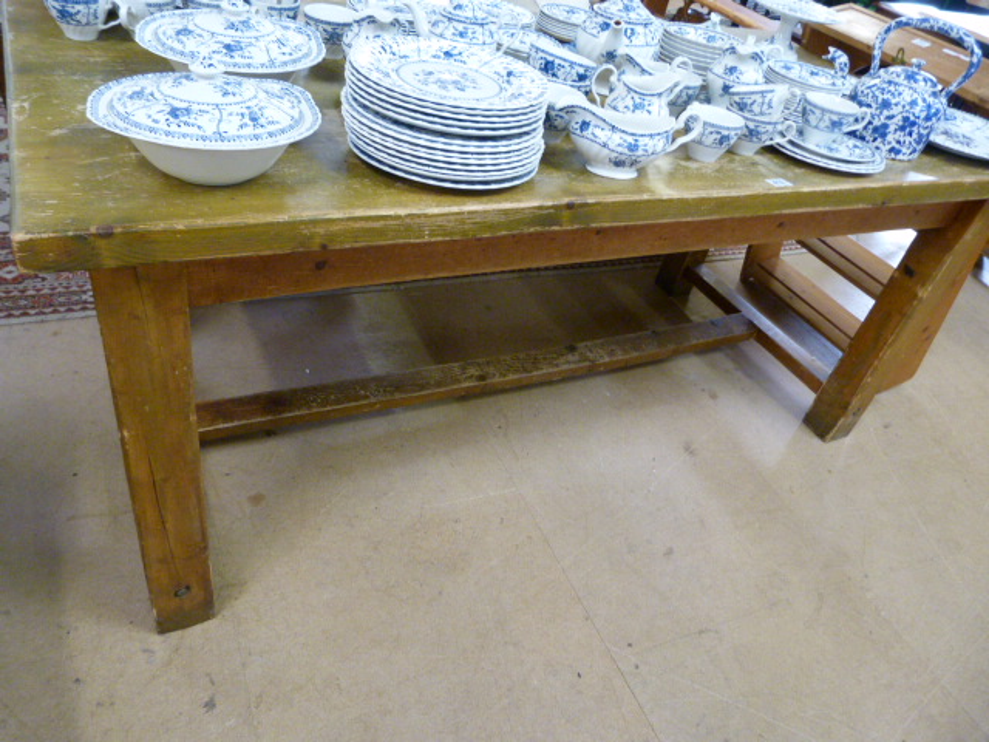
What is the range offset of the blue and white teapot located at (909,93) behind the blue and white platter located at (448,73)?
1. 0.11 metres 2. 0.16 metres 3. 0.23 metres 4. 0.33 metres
4
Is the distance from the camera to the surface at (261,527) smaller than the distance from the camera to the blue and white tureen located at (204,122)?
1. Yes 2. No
2
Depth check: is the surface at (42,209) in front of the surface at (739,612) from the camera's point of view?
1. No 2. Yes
2
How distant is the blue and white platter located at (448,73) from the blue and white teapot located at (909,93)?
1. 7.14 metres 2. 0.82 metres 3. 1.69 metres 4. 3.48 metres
2
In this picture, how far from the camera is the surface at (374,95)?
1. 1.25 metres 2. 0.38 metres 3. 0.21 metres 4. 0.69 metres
1
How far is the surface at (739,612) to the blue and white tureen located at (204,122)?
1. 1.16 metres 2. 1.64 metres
1
